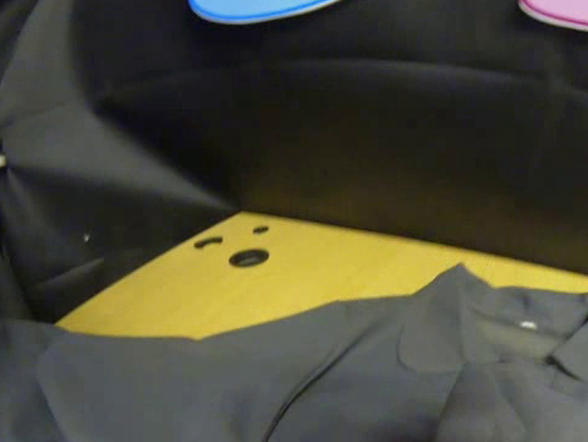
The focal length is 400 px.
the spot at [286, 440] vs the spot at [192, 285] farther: The spot at [192, 285].
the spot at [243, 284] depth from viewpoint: 45.1 cm.
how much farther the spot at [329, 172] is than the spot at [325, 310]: 12.0 cm.
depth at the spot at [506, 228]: 40.0 cm.
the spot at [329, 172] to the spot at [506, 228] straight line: 22.8 cm.
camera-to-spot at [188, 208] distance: 64.0 cm.
